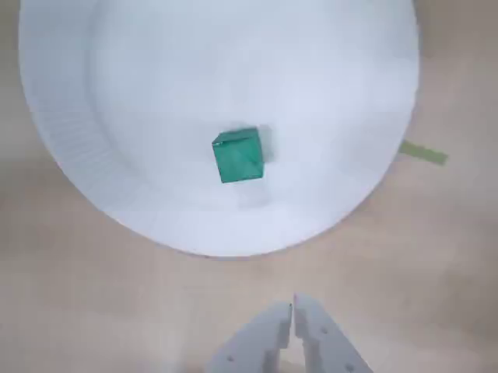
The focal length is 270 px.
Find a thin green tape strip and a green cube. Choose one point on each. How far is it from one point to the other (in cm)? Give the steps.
Thin green tape strip: at (424, 153), depth ≈ 13.4 cm
Green cube: at (238, 155), depth ≈ 12.0 cm
Offset across the image ≈ 9.2 cm
Depth offset = 13.4 - 12.0 = 1.4 cm
Distance = √(offset across the image² + depth offset²) = √(9.2² + 1.4²) = 9.3 cm
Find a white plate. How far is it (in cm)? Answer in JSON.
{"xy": [117, 179], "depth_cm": 14.8}
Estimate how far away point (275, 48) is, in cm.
12.2
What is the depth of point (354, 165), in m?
0.14
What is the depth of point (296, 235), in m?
0.15
